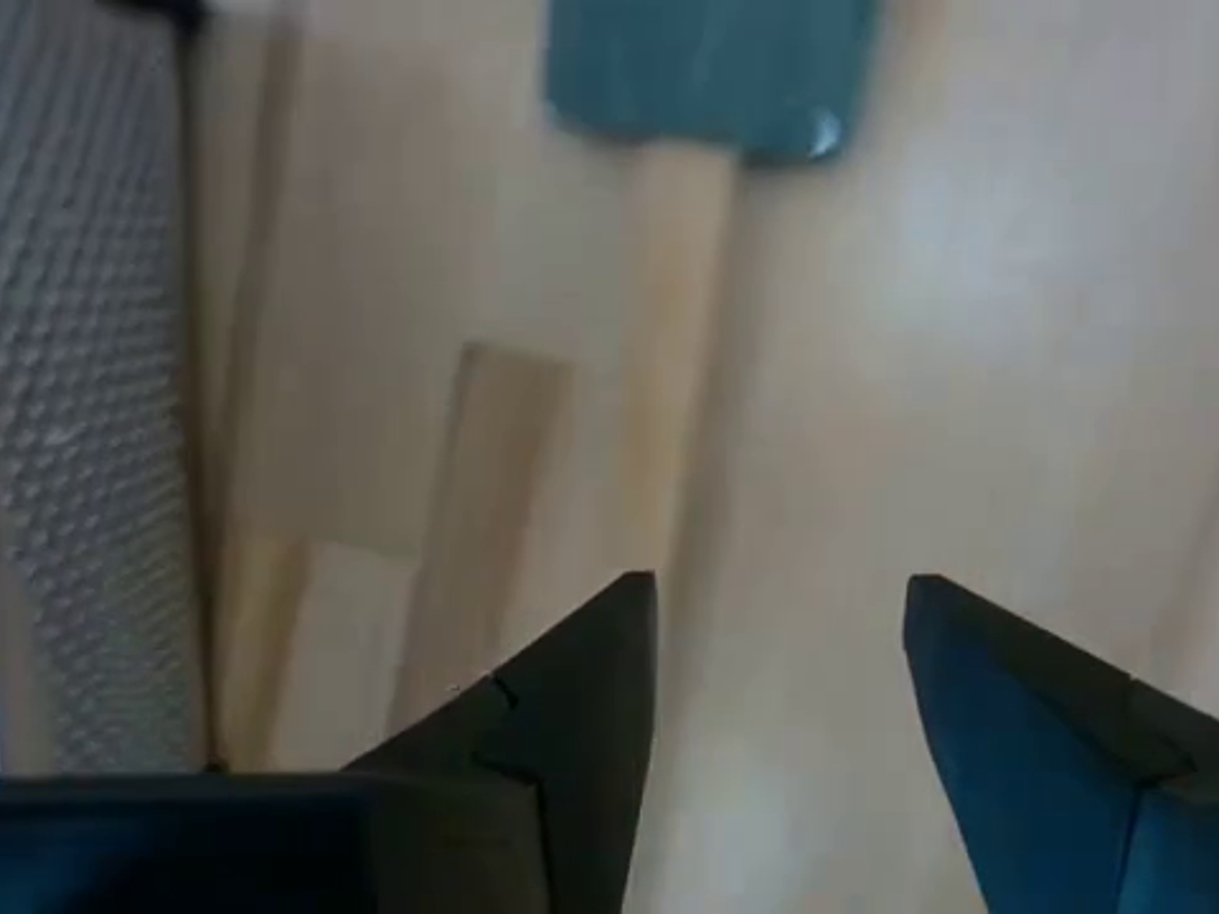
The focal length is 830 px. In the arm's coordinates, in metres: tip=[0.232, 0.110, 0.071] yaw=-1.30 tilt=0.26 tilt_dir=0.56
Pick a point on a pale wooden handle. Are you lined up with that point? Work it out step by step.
Pale wooden handle: pixel (681, 356)
Going straight down, the gripper lands at: (783, 520)
Error right in the picture ≈ -0.021 m
Error up in the picture ≈ 0.035 m
Picture right, in the arm's axes = (cos(yaw), sin(yaw)) = (cos(-1.30), sin(-1.30)) = (0.267, -0.964)
Picture up, in the arm's axes = (-sin(yaw), cos(yaw)) = (0.964, 0.267)
Move = error right × picture right + error up × picture up = -0.021 × (0.267, -0.964) + 0.035 × (0.964, 0.267) = (0.028, 0.030) m
New position = tip + move = (0.232, 0.110) + (0.028, 0.030) = (0.260, 0.140) m
Distance to move = √(0.028² + 0.030²) = 0.041 m
Lined up (within 0.02 m)? 0.041 ≥ 0.02, so no
